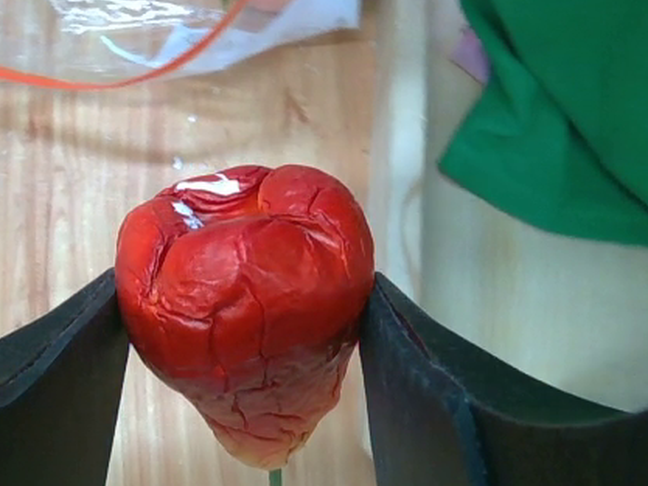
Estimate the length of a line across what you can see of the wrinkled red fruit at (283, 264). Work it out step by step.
True size ~ 5.3 cm
Edge pixels: (163, 380), (353, 199)
Size in the image = sqrt((353 - 163)**2 + (380 - 199)**2) = 262 px
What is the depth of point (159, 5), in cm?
34.5
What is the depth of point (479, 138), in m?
0.31
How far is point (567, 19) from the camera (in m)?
0.24
